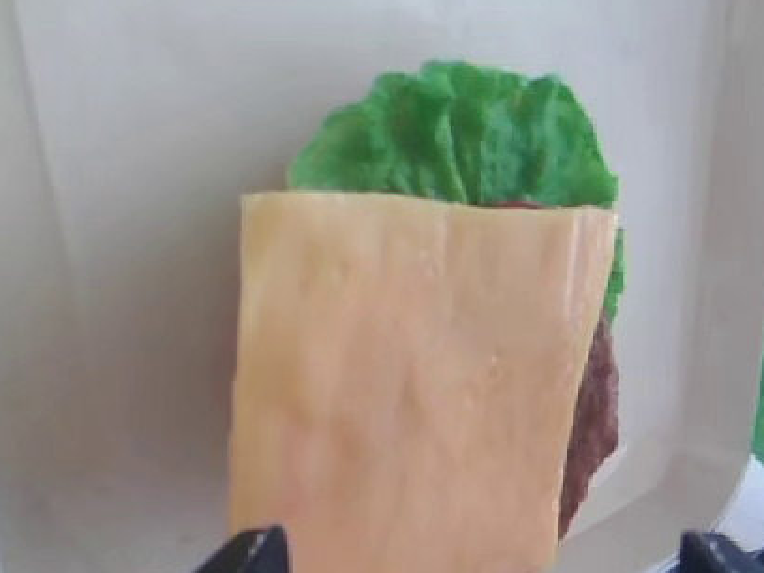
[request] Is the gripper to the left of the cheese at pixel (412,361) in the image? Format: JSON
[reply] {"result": false}
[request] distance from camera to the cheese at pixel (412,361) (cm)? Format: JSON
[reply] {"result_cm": 16.4}
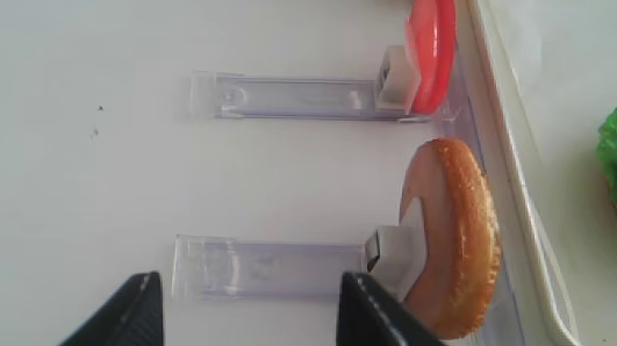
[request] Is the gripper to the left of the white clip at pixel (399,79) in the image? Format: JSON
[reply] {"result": true}
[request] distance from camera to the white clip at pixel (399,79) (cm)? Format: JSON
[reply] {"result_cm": 35.7}
